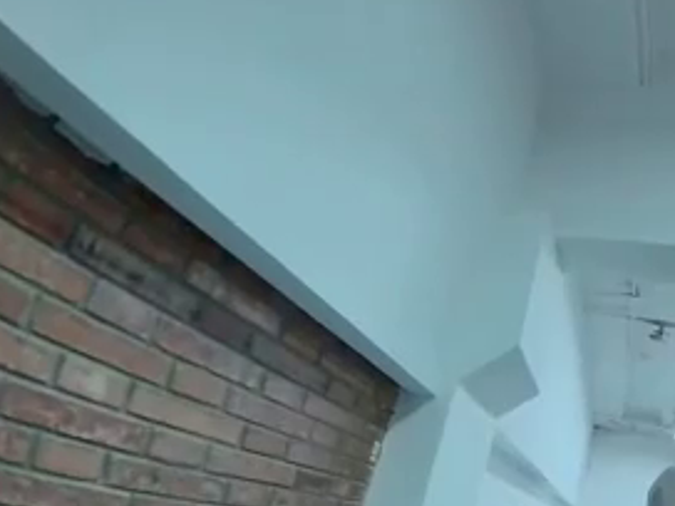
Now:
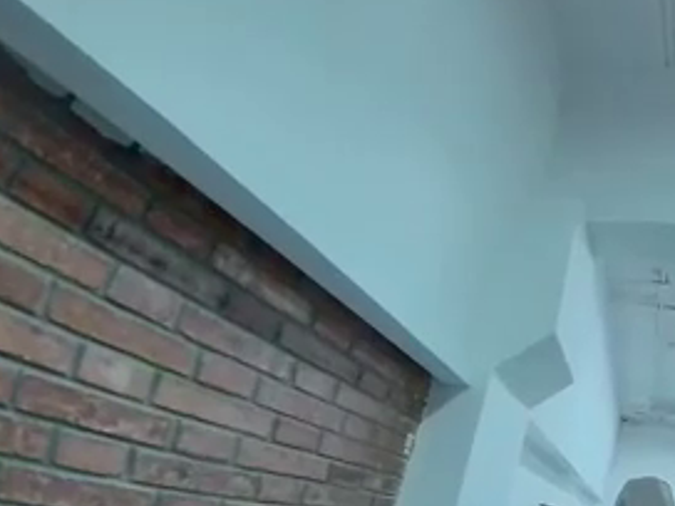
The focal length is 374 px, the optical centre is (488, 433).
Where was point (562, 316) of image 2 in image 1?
[526, 330]
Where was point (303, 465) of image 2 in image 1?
[272, 471]
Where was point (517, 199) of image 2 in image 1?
[487, 215]
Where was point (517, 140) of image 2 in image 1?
[489, 157]
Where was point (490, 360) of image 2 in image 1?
[456, 372]
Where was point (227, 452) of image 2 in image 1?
[197, 458]
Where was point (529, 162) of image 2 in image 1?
[501, 178]
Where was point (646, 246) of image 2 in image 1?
[612, 263]
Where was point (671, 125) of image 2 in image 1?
[641, 144]
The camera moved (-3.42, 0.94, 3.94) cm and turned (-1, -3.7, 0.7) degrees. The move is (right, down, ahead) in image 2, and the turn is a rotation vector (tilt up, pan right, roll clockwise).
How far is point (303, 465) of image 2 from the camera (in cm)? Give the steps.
Same point in image 1: (272, 471)
Lens distortion: too large to triangulate
Depth: about 76.1 cm
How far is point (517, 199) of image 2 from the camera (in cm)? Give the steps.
Same point in image 1: (487, 215)
Lens distortion: too large to triangulate
Depth: about 116.9 cm
